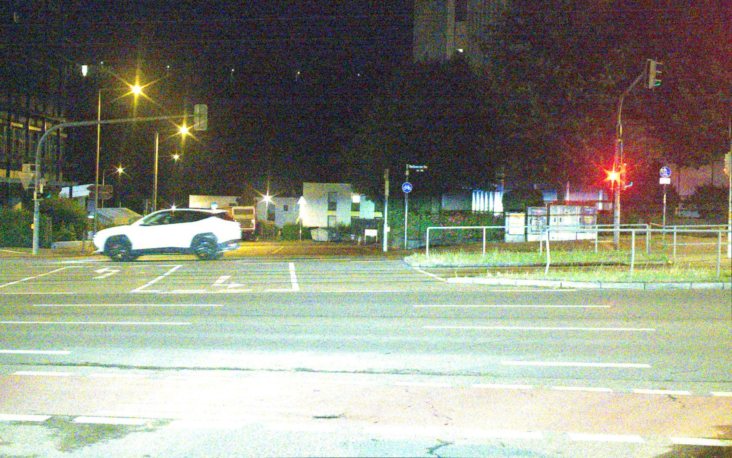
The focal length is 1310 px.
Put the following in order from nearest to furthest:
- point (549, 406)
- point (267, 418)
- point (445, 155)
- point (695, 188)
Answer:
point (267, 418)
point (549, 406)
point (445, 155)
point (695, 188)

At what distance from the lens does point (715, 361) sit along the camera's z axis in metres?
14.0

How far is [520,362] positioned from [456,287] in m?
11.2

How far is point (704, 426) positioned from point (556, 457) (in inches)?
76.0

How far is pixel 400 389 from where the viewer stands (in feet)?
38.0

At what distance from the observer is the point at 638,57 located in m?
52.1

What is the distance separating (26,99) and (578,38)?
32139mm

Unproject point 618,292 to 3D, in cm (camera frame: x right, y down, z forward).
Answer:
(442, 118, 2262)

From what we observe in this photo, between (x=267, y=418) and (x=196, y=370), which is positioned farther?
(x=196, y=370)

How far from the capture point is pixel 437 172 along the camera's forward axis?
5815cm

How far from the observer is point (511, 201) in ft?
208

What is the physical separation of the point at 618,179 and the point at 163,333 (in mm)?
39710

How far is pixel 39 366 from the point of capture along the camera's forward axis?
12.7m

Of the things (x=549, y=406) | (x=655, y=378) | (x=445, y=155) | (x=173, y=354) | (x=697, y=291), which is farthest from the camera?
(x=445, y=155)

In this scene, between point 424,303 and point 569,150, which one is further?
point 569,150

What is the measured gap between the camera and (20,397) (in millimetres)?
10538

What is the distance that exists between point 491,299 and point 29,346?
29.8 feet

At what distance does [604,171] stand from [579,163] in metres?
1.01

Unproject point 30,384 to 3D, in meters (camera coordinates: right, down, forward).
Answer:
(-2.90, 1.38, 11.35)

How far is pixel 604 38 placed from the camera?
54.1 metres

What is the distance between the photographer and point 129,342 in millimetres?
14936

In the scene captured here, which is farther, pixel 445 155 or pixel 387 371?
pixel 445 155

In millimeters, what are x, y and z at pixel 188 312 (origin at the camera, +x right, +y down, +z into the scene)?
(-2539, 1272, 18971)
